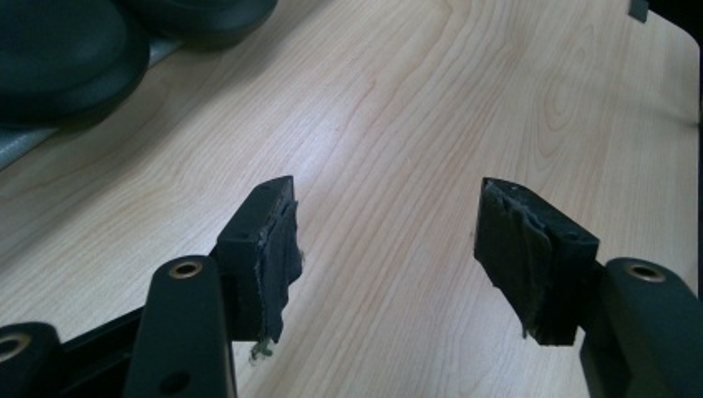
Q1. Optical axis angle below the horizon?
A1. Roughly 60°.

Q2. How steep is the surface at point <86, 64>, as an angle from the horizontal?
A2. Roughly 12°.

